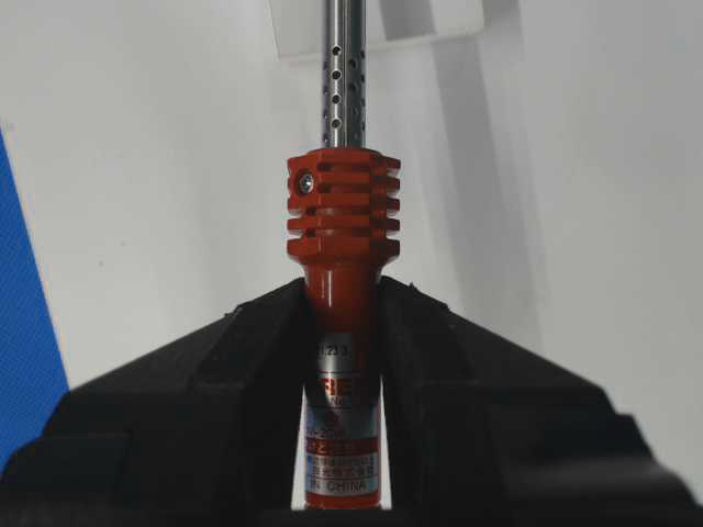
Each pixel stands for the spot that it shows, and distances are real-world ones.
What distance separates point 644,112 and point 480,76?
50 mm

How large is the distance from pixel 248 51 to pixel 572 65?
0.094 m

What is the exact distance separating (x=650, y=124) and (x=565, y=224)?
38 mm

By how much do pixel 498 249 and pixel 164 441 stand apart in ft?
0.525

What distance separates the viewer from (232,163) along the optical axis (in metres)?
0.211

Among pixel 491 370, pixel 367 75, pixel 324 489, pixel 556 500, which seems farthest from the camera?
pixel 367 75

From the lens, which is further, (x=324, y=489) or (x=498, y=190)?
(x=498, y=190)

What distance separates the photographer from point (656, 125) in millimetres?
211

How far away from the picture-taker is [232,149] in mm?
211

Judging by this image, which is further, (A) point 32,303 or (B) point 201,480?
(A) point 32,303

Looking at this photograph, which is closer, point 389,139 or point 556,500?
point 556,500

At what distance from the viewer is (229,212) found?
0.214m

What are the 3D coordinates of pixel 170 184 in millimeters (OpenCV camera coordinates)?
(-52, -26, 212)

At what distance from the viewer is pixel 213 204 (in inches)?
8.41

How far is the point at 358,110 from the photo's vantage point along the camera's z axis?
15.4 cm

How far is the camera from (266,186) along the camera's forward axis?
21.3cm

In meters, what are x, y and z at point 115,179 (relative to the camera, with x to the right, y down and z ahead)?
(-0.069, -0.028, 0.212)

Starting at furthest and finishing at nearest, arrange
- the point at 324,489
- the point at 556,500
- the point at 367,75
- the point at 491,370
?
the point at 367,75
the point at 324,489
the point at 491,370
the point at 556,500

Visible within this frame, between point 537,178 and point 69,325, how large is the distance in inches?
5.91

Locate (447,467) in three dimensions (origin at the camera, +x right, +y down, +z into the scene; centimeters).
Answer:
(1.0, 1.9, 7.2)

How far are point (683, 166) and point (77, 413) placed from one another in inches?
7.64

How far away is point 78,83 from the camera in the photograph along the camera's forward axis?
8.13 inches

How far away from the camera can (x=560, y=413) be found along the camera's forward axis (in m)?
0.077
